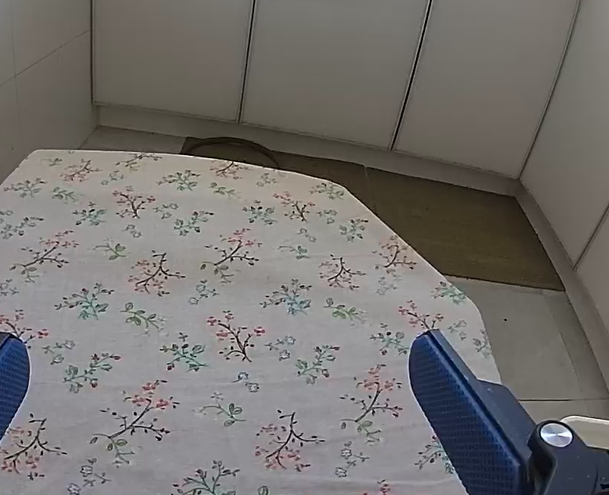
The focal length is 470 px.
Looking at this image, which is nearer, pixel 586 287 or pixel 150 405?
pixel 150 405

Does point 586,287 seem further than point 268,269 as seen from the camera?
Yes

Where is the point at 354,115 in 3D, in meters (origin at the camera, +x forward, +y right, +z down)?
(1.138, 0.131, -0.326)

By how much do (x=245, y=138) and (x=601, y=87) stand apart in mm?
912

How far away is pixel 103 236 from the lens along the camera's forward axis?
0.476 meters

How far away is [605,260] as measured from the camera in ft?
2.763

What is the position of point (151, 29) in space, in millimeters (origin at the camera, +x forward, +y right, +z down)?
(985, -350, -519)

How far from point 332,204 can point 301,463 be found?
1.178 feet

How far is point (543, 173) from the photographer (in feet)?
3.684

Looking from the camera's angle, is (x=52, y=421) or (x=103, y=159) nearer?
(x=52, y=421)

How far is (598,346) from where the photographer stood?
2.798 ft

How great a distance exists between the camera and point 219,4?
0.953 metres

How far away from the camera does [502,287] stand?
0.992m

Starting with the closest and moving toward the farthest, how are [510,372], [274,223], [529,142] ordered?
[274,223] → [510,372] → [529,142]

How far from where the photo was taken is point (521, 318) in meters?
0.928

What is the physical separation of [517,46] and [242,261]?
937mm

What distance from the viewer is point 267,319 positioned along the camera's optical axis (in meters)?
0.449

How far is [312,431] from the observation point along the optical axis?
0.365 m

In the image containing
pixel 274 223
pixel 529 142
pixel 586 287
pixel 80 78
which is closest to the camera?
pixel 274 223

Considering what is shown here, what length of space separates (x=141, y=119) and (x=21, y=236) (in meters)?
0.795

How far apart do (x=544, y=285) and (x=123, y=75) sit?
116.1cm

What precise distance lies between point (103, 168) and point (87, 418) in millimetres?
359

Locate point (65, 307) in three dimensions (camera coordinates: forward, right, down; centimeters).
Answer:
(39.9, -22.2, 6.0)
